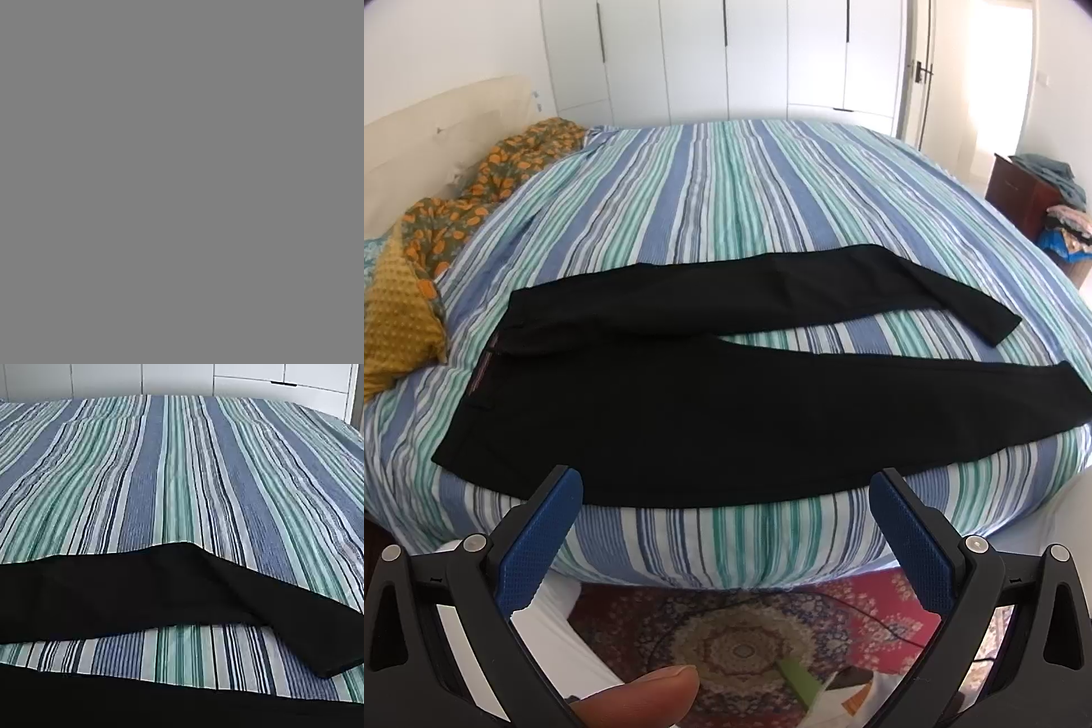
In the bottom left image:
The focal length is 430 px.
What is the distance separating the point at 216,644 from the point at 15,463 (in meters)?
0.756

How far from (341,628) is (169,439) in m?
0.789

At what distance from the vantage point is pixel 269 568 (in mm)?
589

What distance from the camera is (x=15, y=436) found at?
1211 millimetres

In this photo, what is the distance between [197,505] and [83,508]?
0.195 metres

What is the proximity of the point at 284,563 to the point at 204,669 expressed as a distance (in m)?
0.242

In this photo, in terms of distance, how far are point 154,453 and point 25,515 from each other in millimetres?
401

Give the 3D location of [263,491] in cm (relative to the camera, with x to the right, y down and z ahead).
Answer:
(15.5, -10.8, 82.0)

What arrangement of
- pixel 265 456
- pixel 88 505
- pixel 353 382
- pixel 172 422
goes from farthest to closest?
1. pixel 353 382
2. pixel 172 422
3. pixel 265 456
4. pixel 88 505

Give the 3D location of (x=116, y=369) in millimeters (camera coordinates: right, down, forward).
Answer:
(-329, -983, 2221)

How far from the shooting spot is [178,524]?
68.7 centimetres

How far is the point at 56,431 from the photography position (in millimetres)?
1234

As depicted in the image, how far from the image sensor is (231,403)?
5.280 ft

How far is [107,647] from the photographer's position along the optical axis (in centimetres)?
43.8

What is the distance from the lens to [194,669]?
16.43 inches

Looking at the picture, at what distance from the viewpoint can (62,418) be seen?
1388mm

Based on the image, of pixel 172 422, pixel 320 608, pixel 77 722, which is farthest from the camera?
pixel 172 422

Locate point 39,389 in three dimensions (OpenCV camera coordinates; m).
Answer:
(-0.763, -0.921, 2.247)

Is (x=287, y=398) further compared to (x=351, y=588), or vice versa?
(x=287, y=398)

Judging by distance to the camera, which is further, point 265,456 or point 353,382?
point 353,382

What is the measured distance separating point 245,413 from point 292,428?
8.11 inches

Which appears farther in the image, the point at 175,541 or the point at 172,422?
the point at 172,422

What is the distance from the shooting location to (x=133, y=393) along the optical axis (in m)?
2.290
